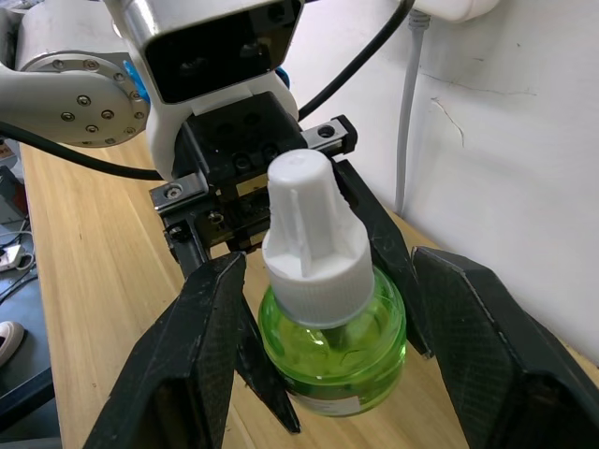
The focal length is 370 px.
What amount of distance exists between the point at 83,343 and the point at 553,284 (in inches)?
13.64

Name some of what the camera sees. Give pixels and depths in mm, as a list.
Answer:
- bottle (333, 341): 96 mm

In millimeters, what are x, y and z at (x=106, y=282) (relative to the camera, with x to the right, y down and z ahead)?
(-166, 54, 311)

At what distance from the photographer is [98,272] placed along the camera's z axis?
0.321m

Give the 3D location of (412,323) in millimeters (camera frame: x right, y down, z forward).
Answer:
(33, 30, 108)

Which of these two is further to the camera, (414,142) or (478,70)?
(414,142)

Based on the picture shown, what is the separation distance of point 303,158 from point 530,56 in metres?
0.186

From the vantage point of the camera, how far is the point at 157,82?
102 mm

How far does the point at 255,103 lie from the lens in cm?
13.1

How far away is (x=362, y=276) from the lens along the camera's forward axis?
89 millimetres

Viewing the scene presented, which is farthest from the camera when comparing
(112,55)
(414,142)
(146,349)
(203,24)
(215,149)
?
(414,142)

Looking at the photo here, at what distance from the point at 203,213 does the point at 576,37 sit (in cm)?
19.6

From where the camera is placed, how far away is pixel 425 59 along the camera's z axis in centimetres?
25.5

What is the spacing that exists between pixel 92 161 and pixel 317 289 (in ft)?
0.501

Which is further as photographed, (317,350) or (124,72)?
(124,72)

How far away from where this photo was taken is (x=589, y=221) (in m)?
0.213

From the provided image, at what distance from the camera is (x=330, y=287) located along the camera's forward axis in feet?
0.279

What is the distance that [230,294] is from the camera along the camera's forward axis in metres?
0.085
